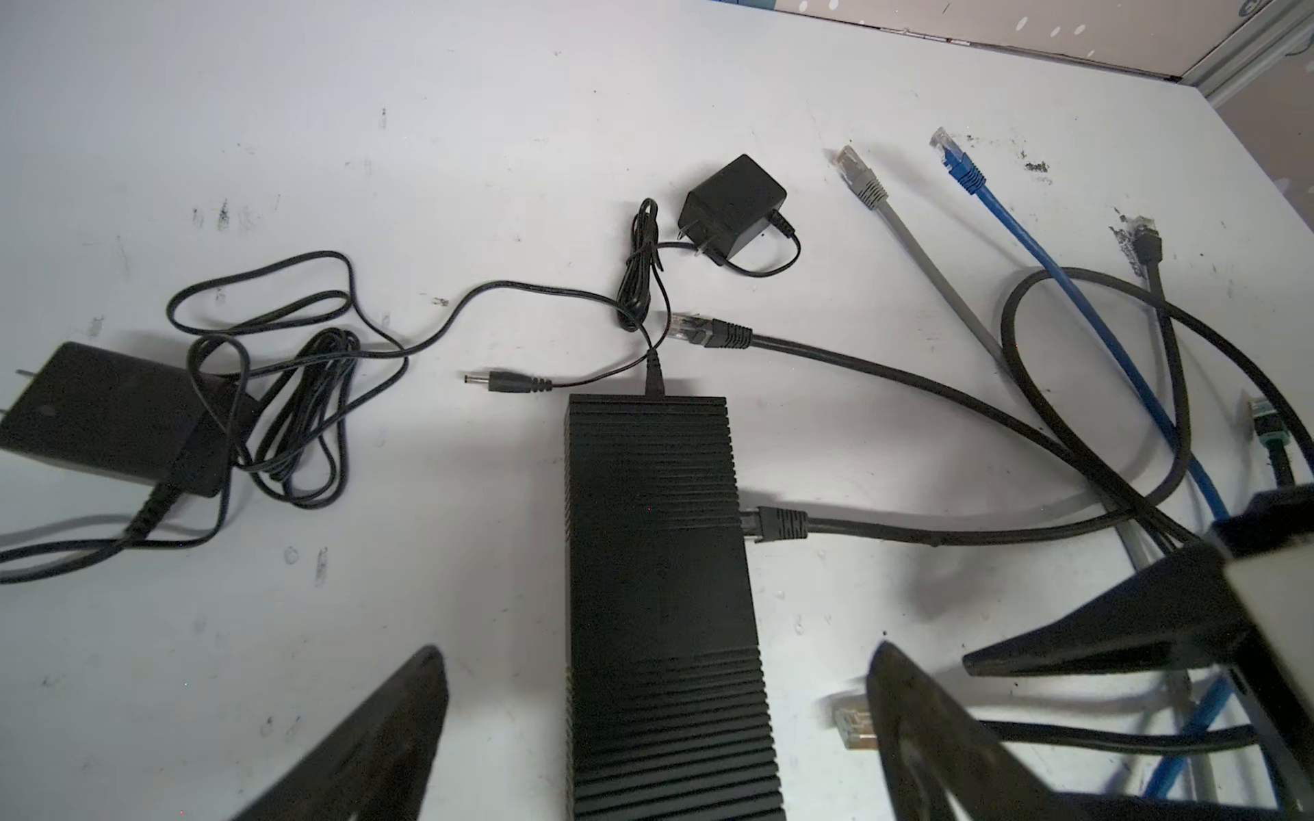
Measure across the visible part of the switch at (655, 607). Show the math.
True size ~ 6.6 cm
Opposite edges: (567, 608), (754, 607)
Size in the image = sqrt((754 - 567)**2 + (608 - 607)**2) = 187 px
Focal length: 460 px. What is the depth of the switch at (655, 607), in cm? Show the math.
Depth = focal length * true size / size in the image = 460 * 6.6 / 187 = 16.2 cm
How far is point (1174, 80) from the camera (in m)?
0.556
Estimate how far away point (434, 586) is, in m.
0.168
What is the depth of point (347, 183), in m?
0.224
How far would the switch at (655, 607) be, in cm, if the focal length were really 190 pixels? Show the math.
Depth = focal length * true size / size in the image = 190 * 6.6 / 187 = 6.7 cm
